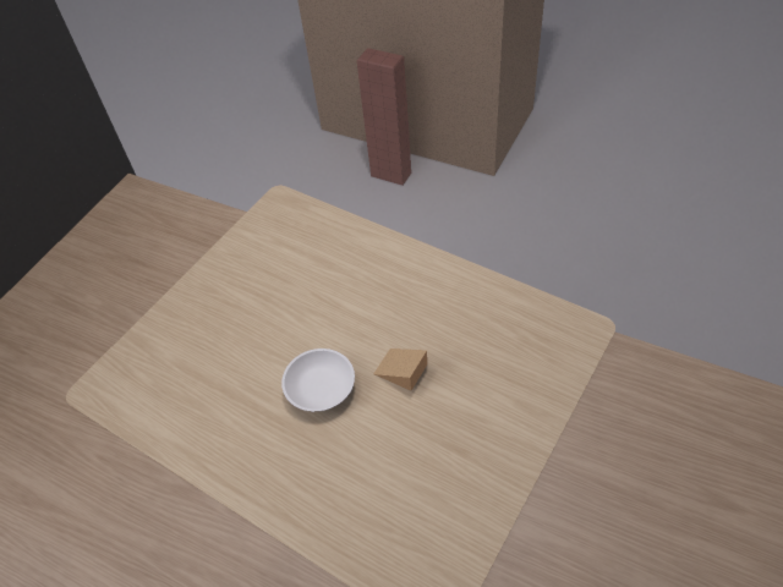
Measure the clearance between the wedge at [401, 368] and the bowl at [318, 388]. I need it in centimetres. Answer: 3
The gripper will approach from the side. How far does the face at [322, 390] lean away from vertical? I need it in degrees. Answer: 90
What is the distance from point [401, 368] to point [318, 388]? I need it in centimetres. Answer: 10
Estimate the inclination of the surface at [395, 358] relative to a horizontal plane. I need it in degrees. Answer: 30
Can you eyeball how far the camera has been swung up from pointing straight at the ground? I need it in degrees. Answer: 39
